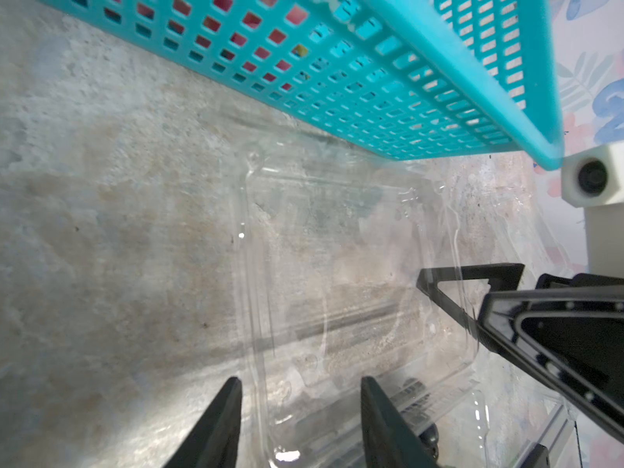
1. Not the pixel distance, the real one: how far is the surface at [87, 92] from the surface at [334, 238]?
149 mm
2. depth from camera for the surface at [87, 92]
Estimated at 110 mm.
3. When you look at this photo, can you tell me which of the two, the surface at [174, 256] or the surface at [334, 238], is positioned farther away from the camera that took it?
The surface at [334, 238], I'd say.
